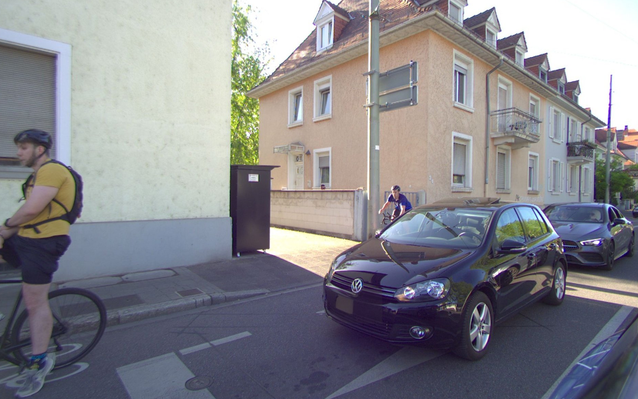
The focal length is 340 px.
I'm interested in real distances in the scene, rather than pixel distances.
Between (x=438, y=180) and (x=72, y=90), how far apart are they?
11.1 meters

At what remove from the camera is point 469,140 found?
1436cm

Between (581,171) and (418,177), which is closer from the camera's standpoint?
(418,177)

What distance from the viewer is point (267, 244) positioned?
8.85m

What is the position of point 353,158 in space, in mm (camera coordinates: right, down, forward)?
(1507, -1716, 14859)

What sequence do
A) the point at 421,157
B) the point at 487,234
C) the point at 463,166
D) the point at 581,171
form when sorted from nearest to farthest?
the point at 487,234, the point at 421,157, the point at 463,166, the point at 581,171

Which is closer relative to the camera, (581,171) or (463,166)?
(463,166)

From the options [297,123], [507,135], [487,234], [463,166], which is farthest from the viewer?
[297,123]

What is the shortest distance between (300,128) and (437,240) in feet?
44.0

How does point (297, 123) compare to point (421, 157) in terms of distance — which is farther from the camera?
point (297, 123)

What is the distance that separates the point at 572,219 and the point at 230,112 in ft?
27.1

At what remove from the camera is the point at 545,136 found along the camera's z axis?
20207 mm

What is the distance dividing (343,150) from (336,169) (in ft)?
3.02

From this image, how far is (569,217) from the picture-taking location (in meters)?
9.07

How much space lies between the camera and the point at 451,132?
43.1 feet

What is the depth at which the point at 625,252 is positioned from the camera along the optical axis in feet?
27.3

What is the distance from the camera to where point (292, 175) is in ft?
60.9

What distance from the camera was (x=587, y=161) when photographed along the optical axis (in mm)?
24900

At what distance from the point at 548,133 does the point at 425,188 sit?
529 inches

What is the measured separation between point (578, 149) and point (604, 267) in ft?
68.3

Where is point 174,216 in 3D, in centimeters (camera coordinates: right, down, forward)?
(-277, 32, 646)

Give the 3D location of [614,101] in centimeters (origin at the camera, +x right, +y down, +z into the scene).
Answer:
(2671, -854, 3095)

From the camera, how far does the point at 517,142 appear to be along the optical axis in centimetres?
1698
